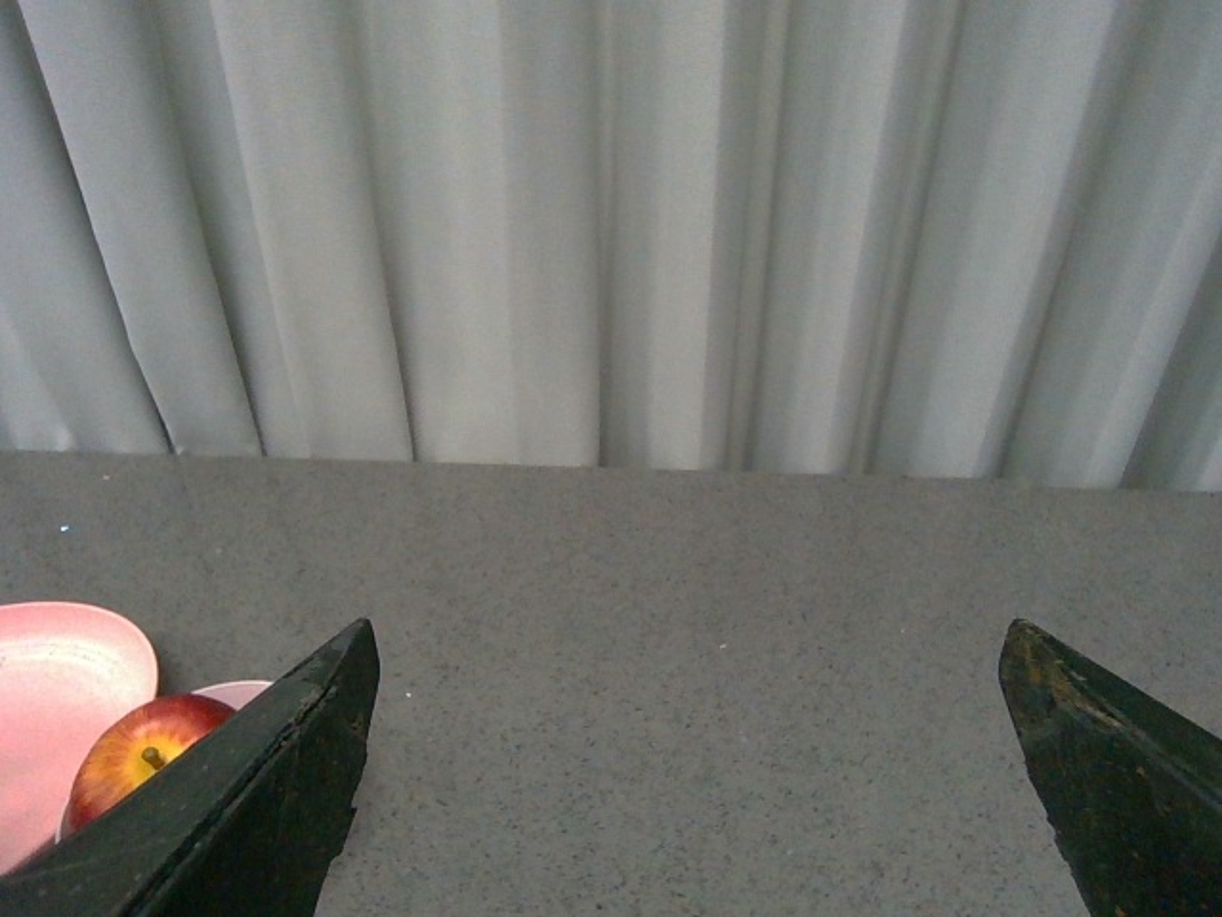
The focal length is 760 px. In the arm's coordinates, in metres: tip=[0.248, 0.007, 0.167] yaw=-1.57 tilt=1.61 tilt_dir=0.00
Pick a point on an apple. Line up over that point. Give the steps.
Apple: pixel (136, 747)
Going straight down, the gripper lands: below the picture
Offset right in the picture ≈ -0.216 m
Offset up in the picture ≈ 0.152 m
Picture right, in the arm's axes = (cos(yaw), sin(yaw)) = (cos(-1.57), sin(-1.57)) = (0.001, -1.000)
Picture up, in the arm's axes = (-sin(yaw), cos(yaw)) = (1.000, 0.001)
Move = offset right × picture right + offset up × picture up = -0.216 × (0.001, -1.000) + 0.152 × (1.000, 0.001) = (0.152, 0.216) m
Target = tip + move = (0.248, 0.007) + (0.152, 0.216) = (0.400, 0.223) m
Distance to move = √(0.152² + 0.216²) = 0.264 m
Lined up to begin with (within 0.02 m)? 0.264 ≥ 0.02, so no
